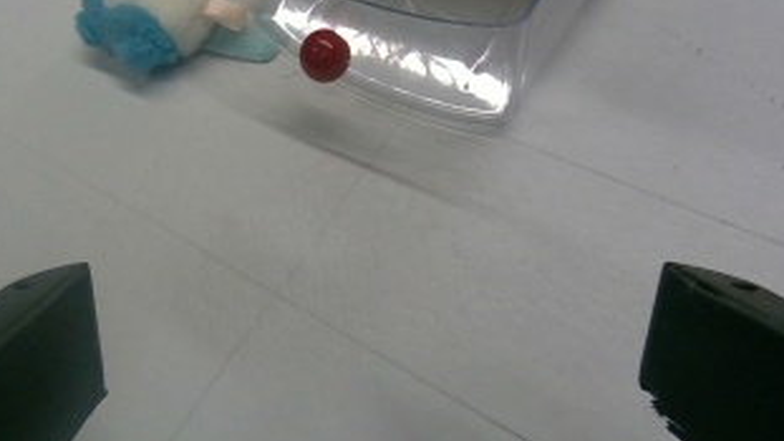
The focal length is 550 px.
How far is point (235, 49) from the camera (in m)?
0.234
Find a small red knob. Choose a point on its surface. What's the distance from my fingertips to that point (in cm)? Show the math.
Where the fingertips would meet: at (362, 280), depth ≈ 11.2 cm
Small red knob: at (326, 49), depth ≈ 18.1 cm
Forward = object depth − fingertip depth = 18.1 − 11.2 = 6.9 cm
Right of the fingertips ≈ -0.6 cm
Down from the fingertips ≈ -7.3 cm
Distance = √(forward² + right² + down²) = √(6.9² + (-0.6)² + (-7.3)²) = 10.1 cm
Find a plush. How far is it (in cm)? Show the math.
Position in the image: (155, 16)
Edges: (81, 8), (245, 8)
Size in the image = 245 − 81 = 164 px
True size ≈ 6.8 cm
Distance from the camera = focal length × true size / size in the image = 550 × 6.8 / 164 = 22.8 cm
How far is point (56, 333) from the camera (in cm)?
7.6
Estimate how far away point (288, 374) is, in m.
0.170
